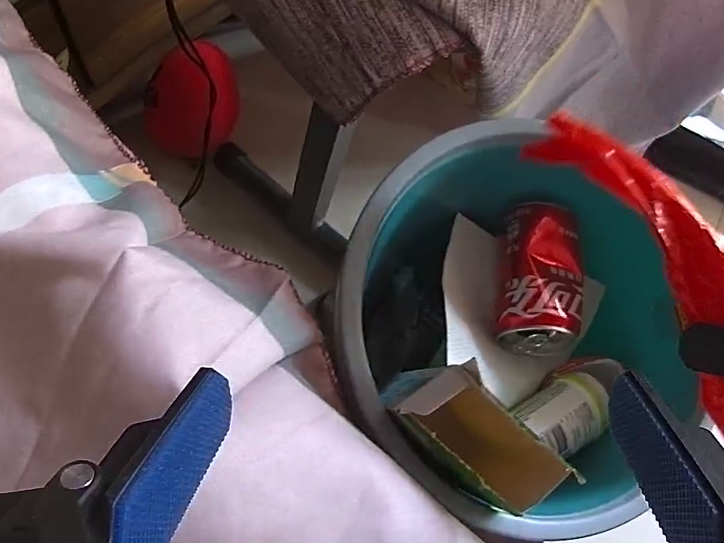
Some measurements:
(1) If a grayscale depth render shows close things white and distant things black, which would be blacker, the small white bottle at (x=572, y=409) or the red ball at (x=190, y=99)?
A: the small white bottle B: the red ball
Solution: B
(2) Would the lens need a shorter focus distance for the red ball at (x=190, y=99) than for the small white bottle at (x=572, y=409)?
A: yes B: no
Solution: B
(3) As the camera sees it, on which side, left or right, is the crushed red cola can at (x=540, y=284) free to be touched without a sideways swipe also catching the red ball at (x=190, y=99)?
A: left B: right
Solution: B
